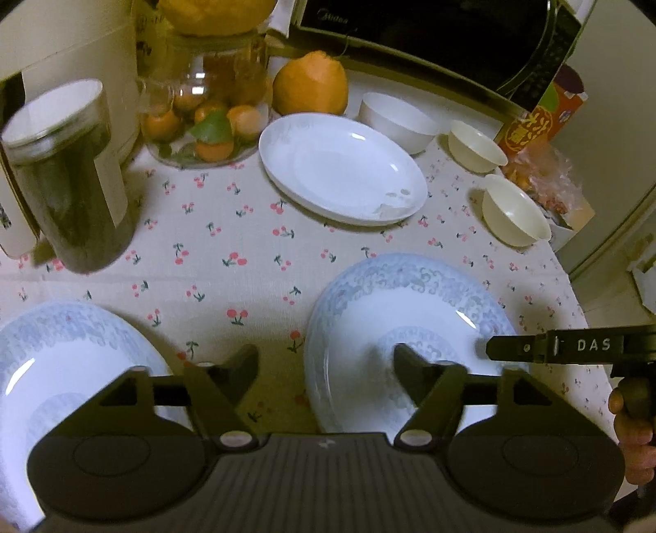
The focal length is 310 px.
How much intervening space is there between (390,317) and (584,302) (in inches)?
33.12

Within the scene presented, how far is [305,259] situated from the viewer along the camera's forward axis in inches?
8.90

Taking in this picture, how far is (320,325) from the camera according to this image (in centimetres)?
17.5

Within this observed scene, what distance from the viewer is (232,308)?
0.189 m

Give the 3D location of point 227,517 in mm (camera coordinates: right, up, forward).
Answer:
(-16, -39, 36)

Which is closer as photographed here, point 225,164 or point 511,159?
point 225,164

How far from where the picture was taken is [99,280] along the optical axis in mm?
171

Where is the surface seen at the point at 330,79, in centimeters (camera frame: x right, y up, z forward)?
(0.7, 22.2, 29.0)

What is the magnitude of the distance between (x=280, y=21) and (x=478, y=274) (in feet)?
1.388

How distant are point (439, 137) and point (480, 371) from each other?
39.9cm

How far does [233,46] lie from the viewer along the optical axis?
0.184 metres

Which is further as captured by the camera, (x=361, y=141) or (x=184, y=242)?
(x=361, y=141)

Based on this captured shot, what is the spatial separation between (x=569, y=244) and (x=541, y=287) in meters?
0.588

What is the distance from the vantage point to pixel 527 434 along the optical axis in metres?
0.052

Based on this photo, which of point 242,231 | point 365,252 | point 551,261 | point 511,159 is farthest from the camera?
point 511,159

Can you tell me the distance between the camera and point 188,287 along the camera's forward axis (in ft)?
0.618

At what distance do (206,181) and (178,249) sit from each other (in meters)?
0.076

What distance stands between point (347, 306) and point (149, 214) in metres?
0.169

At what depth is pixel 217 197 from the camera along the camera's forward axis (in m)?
0.236

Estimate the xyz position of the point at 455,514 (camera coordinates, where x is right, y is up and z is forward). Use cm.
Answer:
(2.2, -3.9, 3.5)

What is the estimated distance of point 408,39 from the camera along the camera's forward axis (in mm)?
292

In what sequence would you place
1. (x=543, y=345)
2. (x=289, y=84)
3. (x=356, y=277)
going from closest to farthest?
(x=543, y=345), (x=356, y=277), (x=289, y=84)
